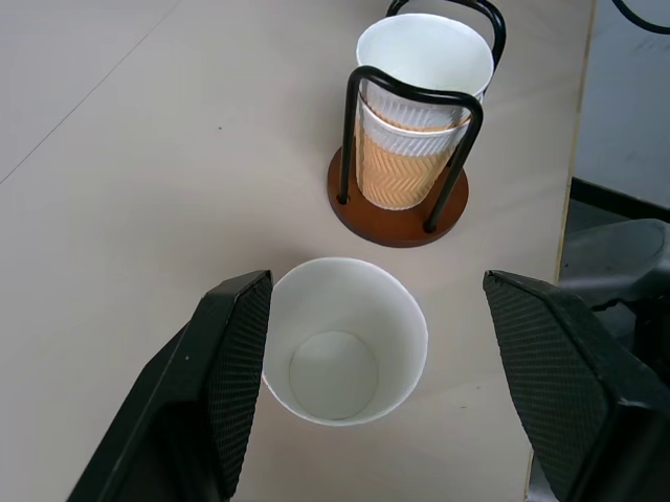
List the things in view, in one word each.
Cups, holder, table, gripper
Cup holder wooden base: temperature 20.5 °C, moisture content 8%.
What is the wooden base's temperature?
20.5 °C
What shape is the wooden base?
Round, like a disc.
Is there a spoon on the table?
No, there is no spoon on the table.
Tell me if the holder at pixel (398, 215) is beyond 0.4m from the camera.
Nope.
